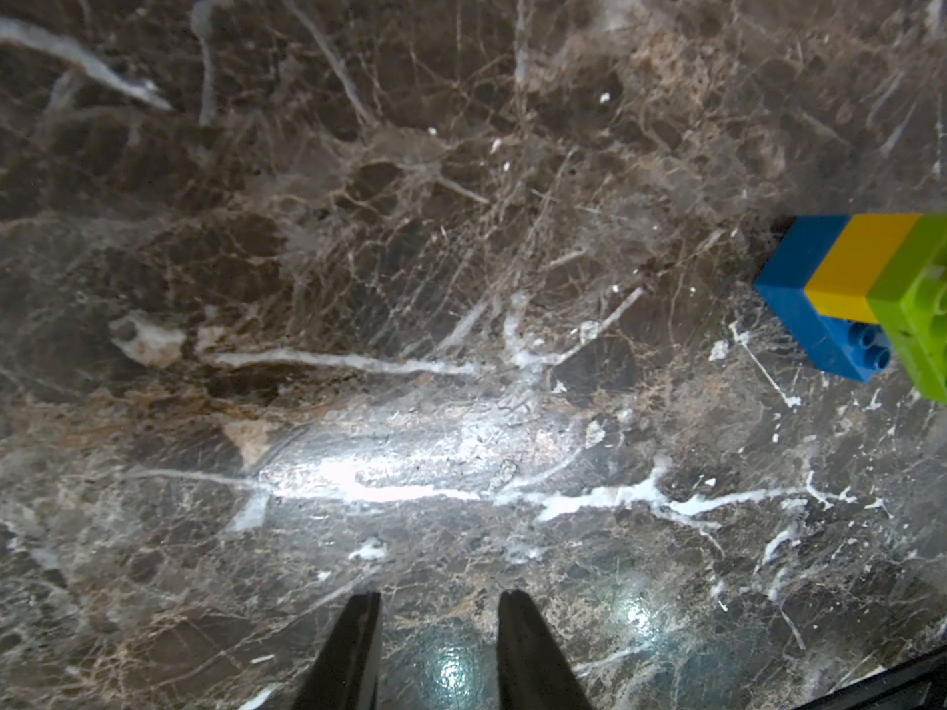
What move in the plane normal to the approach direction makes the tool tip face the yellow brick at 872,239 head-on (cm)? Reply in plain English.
Needs 14.9 cm to the right and 5.4 cm up to point at the yellow brick at 872,239.
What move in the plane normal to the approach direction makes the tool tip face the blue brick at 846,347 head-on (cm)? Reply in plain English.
Needs 16.0 cm to the right and 1.3 cm up to point at the blue brick at 846,347.
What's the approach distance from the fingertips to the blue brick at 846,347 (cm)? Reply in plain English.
Close to 9.5 cm.
